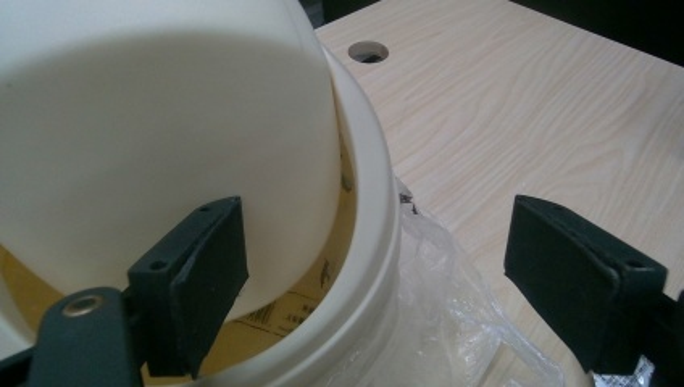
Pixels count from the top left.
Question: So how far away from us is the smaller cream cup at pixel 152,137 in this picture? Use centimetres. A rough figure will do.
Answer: That's 9 cm.

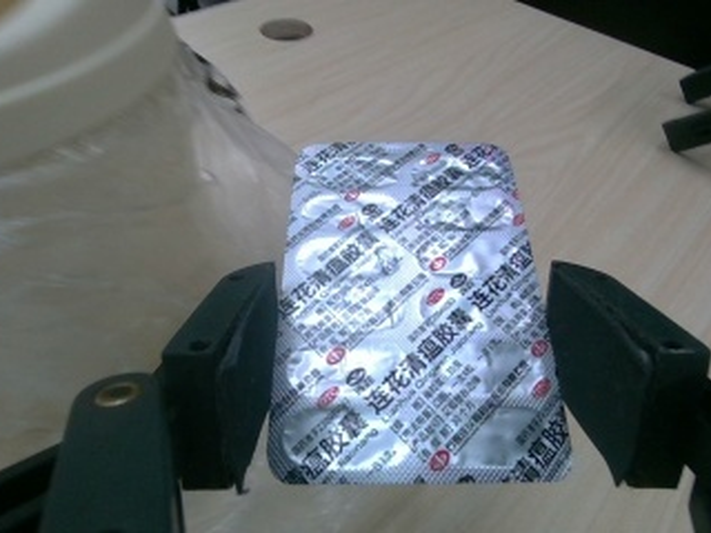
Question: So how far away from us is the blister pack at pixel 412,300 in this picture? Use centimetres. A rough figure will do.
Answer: That's 10 cm.

